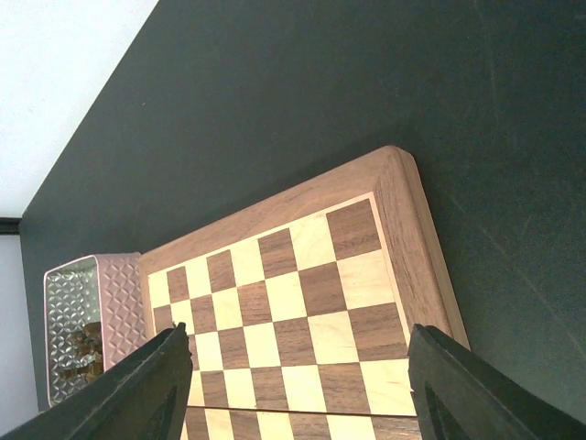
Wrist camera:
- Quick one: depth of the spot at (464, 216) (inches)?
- Roughly 7.7in
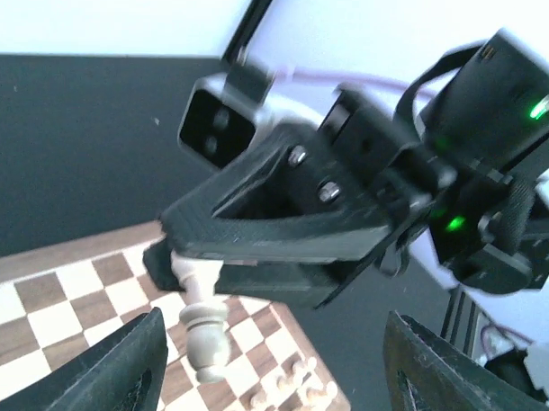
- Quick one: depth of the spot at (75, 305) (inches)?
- Roughly 11.6in
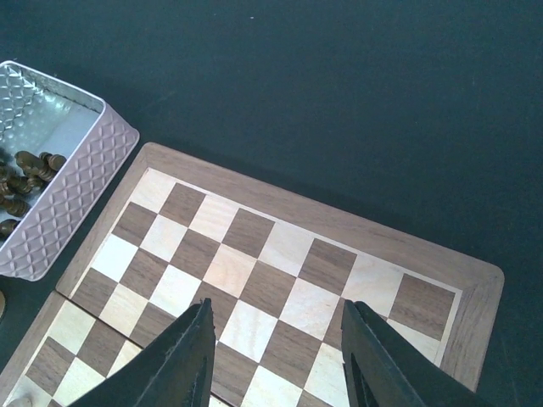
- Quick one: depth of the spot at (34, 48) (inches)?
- Roughly 17.0in
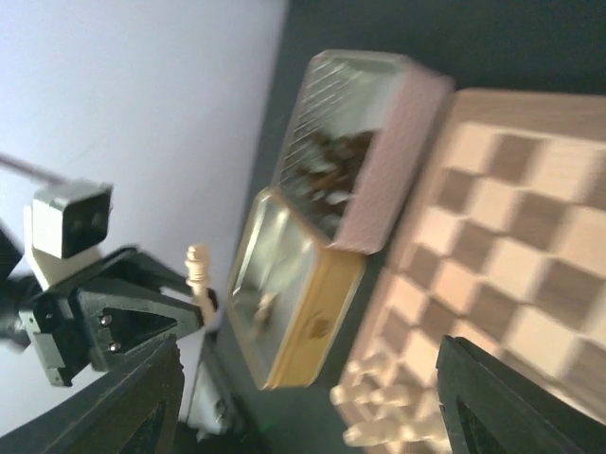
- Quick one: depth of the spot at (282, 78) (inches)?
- Roughly 24.8in
